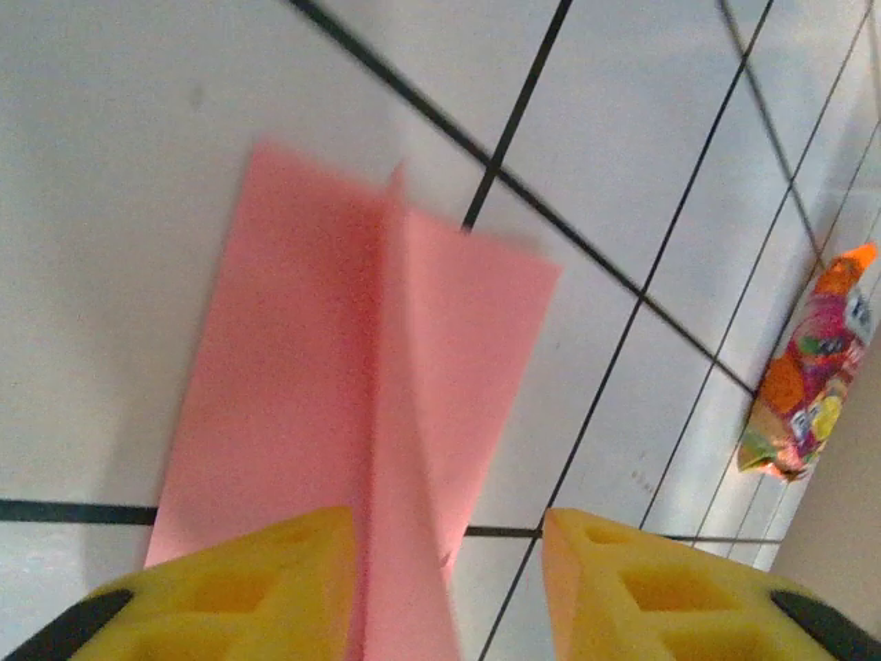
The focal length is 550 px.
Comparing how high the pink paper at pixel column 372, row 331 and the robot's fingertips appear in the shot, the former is higher.
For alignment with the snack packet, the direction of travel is right.
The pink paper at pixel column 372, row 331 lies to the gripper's left.
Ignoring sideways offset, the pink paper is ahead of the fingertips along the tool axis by 5 cm.
